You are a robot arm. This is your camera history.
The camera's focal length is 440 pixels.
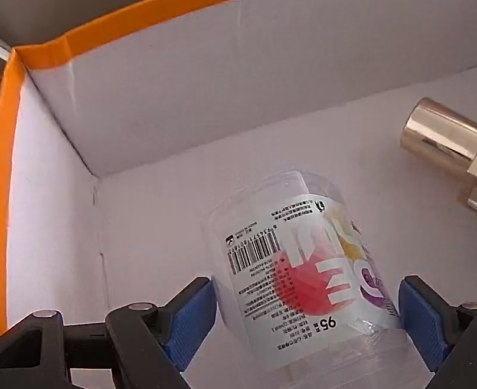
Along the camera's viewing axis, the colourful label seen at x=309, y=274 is 4.8 inches out.
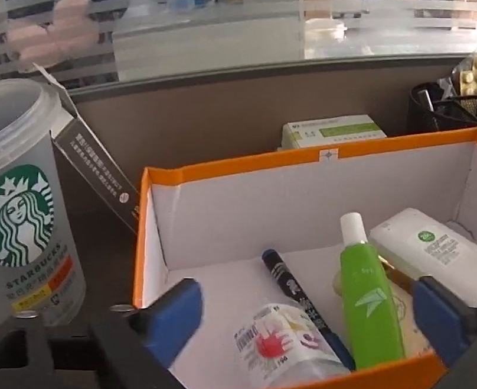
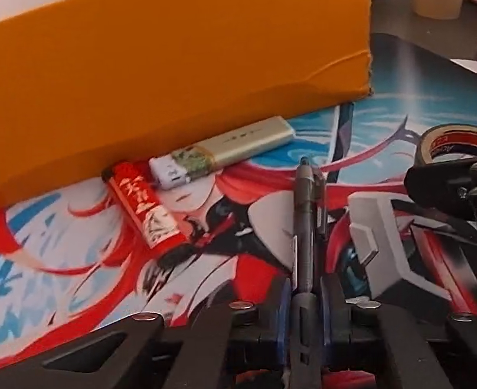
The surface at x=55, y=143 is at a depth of 8.7 inches.
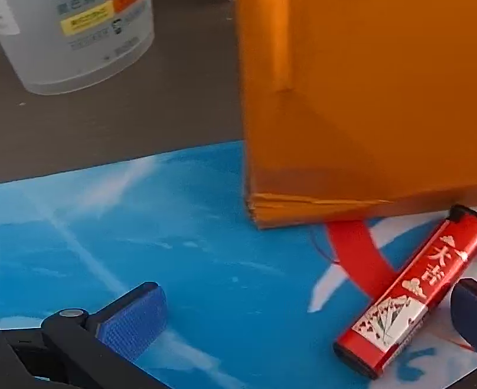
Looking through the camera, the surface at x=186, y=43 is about 11.7 inches away.
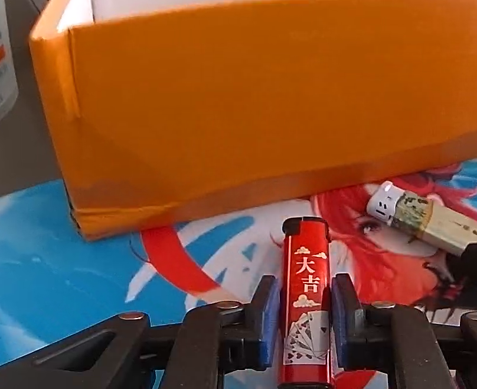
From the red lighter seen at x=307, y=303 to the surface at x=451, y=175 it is 5.2 inches.
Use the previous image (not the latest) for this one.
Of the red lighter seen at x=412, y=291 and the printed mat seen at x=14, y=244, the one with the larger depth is the printed mat.
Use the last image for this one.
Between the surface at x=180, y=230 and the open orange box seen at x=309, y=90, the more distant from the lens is the surface at x=180, y=230.
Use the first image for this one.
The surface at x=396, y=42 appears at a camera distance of 8.4 inches.
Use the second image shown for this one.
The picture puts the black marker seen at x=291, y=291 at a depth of 13.0 inches.
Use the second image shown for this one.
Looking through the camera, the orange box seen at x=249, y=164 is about 12.9 inches away.
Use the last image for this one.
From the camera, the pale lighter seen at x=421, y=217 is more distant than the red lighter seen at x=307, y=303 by 1.8 inches.
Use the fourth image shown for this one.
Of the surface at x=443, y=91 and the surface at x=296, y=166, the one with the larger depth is the surface at x=296, y=166.
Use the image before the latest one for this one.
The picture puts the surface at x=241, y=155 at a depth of 8.2 inches.
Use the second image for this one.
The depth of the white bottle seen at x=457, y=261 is 10.7 inches.
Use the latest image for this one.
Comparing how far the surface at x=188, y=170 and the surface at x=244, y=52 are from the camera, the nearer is the surface at x=244, y=52.
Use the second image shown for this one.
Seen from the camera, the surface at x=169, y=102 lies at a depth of 16.5 inches.
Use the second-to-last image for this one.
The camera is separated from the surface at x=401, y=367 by 5.2 inches.
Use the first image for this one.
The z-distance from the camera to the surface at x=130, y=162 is 9.8 inches.
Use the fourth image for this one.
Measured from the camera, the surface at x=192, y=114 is 9.4 inches away.
